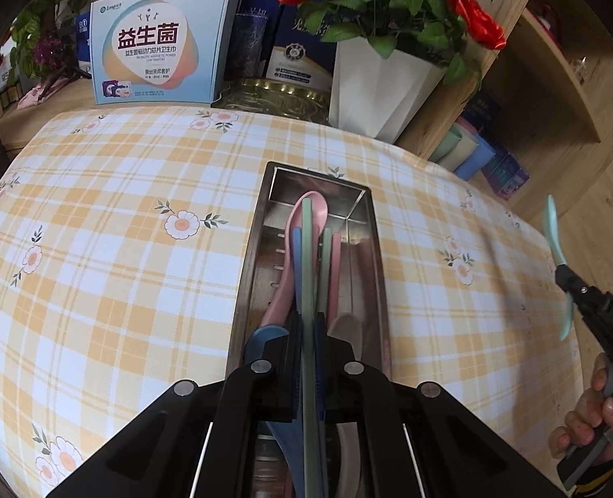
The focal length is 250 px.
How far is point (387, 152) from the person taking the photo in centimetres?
34.4

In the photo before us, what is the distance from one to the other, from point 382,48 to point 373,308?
254mm

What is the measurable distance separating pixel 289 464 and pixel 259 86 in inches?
23.14

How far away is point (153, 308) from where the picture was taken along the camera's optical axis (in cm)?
15.0

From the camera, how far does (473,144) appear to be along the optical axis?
378 millimetres

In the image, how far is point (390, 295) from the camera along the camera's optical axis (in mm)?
214

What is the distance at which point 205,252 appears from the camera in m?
0.187

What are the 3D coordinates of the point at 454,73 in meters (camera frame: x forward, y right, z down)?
(0.186, 0.161, -0.192)

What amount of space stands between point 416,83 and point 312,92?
0.943ft

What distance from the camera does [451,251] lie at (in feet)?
0.914

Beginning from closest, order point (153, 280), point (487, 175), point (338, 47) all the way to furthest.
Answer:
point (153, 280)
point (338, 47)
point (487, 175)

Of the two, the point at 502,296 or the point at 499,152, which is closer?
the point at 502,296

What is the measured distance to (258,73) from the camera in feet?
1.499

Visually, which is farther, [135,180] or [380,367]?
[135,180]

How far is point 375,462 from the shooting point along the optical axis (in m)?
0.039

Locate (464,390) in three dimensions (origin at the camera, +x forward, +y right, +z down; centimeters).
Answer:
(17.7, 15.3, 13.6)

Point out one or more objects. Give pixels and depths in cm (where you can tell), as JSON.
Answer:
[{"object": "blue spoon", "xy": [264, 340]}, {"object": "pink spoon", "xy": [319, 206], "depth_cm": 20.5}, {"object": "steel utensil tray", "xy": [249, 264], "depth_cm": 14.7}, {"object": "thin pale-green chopstick", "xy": [307, 268], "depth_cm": 14.2}]

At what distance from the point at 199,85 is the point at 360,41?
271mm
